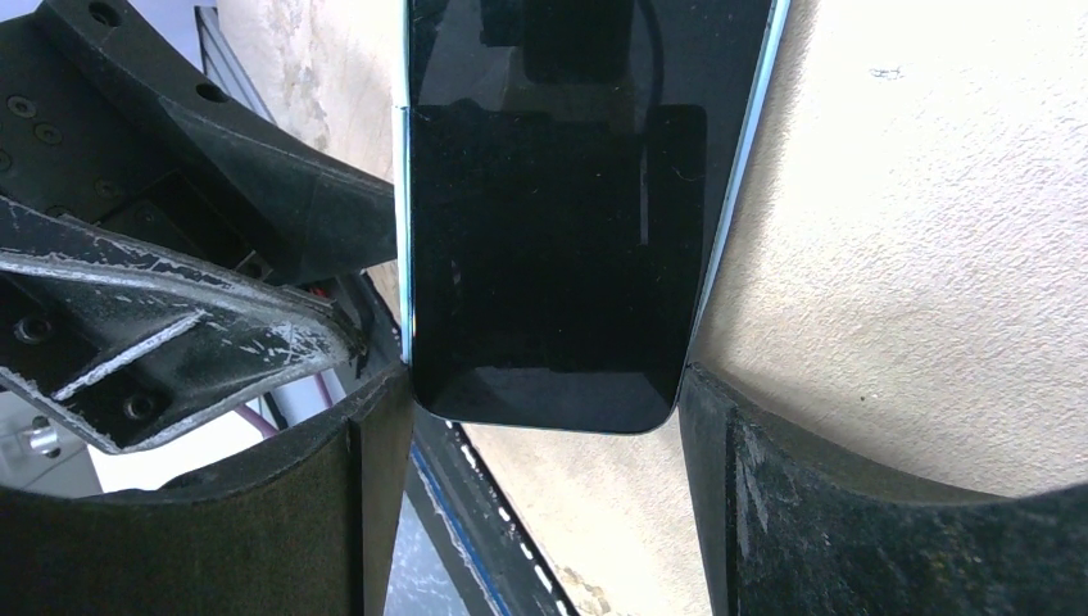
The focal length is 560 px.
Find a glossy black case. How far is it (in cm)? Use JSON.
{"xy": [579, 96], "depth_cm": 11.7}
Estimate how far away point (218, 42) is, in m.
0.495
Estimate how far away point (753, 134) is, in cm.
12.5
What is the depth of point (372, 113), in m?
0.282
